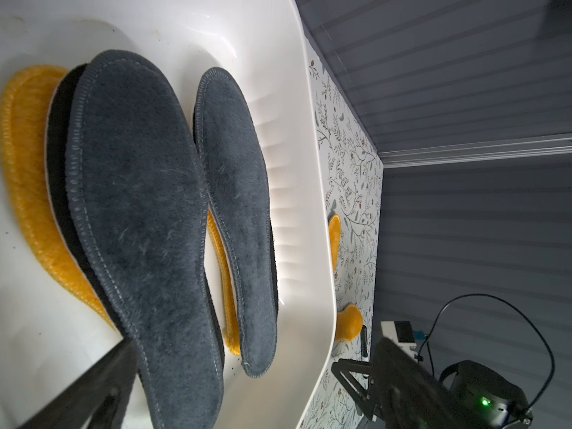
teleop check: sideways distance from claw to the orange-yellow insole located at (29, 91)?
11.2 centimetres left

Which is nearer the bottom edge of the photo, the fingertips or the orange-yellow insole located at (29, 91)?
the fingertips

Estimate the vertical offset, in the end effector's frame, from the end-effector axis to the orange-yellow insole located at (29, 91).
8.5 centimetres up

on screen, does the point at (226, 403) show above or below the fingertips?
below

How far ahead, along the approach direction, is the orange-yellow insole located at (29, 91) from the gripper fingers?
7.1 centimetres

